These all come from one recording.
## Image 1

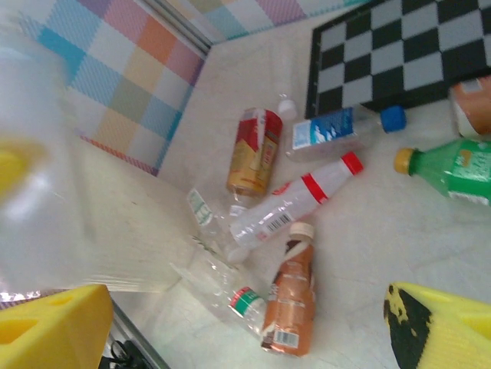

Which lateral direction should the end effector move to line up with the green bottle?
Right.

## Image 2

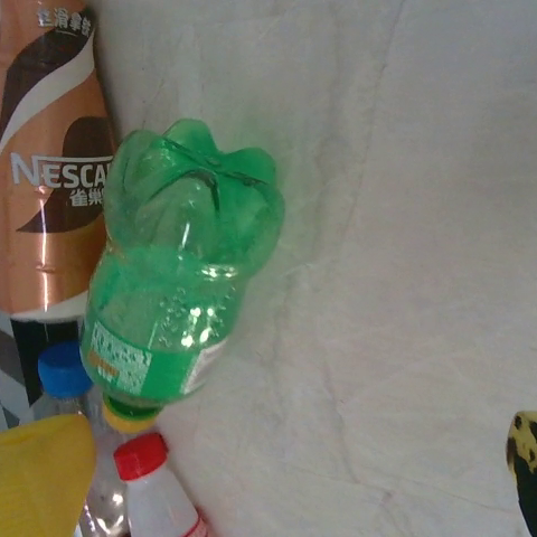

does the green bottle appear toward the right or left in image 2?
Left.

